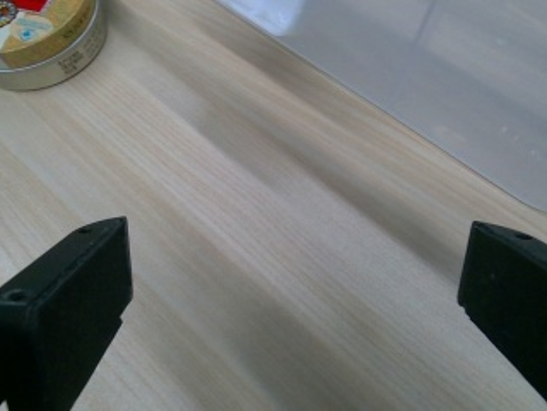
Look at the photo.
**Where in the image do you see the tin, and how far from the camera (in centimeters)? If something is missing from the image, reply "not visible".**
(16, 38), 15.1 centimetres

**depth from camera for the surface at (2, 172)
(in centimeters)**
About 15.2 centimetres.

